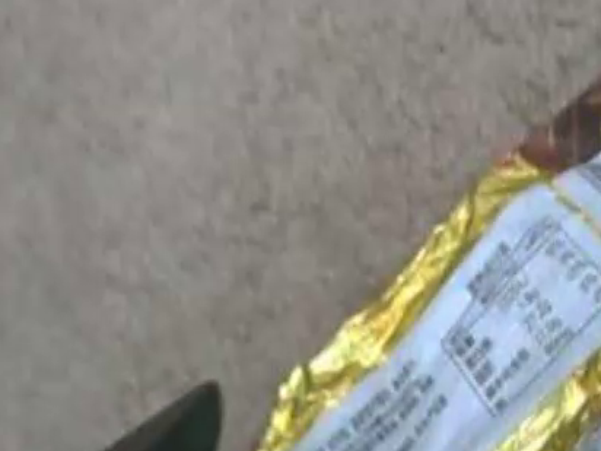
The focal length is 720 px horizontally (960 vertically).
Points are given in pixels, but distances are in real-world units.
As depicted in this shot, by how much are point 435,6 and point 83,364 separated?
11.2cm

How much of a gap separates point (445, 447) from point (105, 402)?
0.271 ft

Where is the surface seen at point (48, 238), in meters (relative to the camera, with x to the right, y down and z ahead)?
(-0.062, 0.003, 0.198)

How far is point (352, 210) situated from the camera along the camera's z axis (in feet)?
0.585

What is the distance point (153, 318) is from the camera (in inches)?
7.18

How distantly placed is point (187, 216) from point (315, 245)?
3.4 cm

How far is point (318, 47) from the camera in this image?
198 millimetres

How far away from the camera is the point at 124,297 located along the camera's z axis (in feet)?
0.613

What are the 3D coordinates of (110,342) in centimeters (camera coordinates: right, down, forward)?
(-4.5, 2.2, 18.3)

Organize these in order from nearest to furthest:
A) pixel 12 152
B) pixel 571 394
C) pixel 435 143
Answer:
pixel 571 394, pixel 435 143, pixel 12 152

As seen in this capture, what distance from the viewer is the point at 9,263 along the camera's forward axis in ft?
0.652

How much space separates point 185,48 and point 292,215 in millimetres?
51

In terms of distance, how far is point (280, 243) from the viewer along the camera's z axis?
0.181 meters

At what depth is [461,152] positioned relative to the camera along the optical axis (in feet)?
0.579

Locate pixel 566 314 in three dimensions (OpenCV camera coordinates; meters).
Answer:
(0.056, 0.014, 0.145)

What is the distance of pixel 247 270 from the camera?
0.180m

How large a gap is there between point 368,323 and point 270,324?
0.081 feet

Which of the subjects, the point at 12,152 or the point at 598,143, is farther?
the point at 12,152

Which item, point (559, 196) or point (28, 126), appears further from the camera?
point (28, 126)

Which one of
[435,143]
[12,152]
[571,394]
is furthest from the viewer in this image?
[12,152]

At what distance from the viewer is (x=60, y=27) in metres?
0.222

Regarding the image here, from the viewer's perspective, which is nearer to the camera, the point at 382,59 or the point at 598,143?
the point at 598,143
